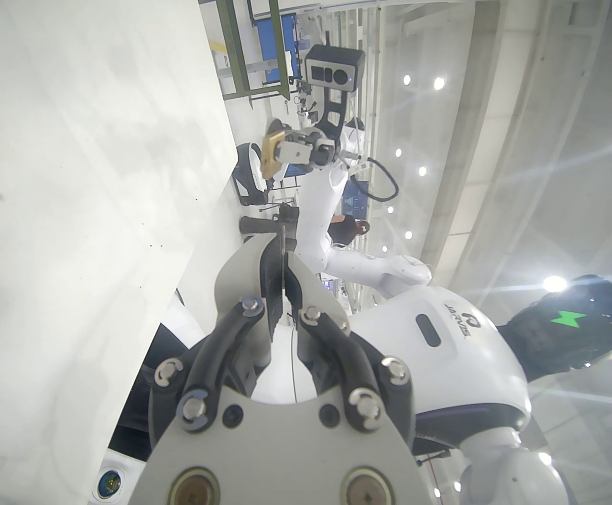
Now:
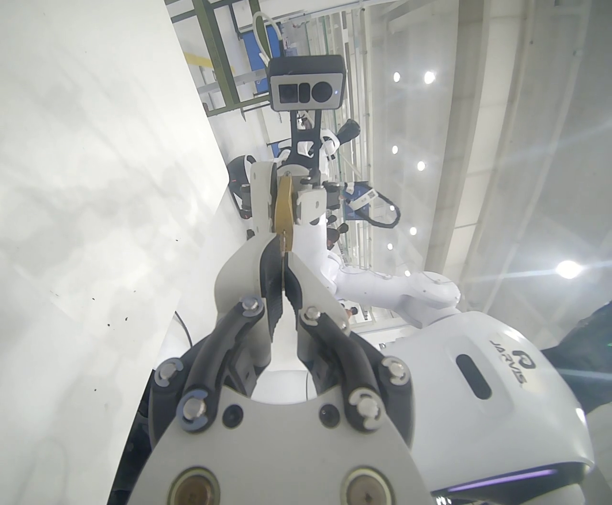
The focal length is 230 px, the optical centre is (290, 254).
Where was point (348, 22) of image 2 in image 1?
[363, 19]
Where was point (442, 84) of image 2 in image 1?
[451, 91]
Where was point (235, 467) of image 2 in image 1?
on the gripper
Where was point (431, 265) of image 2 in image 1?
hidden
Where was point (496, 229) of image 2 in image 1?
[488, 239]
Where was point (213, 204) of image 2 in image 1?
[222, 176]
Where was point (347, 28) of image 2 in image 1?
[362, 25]
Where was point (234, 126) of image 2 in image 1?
[241, 113]
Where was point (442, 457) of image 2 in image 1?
hidden
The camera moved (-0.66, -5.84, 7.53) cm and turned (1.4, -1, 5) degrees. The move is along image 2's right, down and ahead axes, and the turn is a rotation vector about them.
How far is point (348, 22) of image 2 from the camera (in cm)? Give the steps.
Match in image 1: (363, 19)
Lens distortion: too large to triangulate
Depth ≈ 399.4 cm
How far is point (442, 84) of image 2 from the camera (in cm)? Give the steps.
Match in image 1: (451, 91)
Lens distortion: too large to triangulate
Depth ≈ 376.8 cm
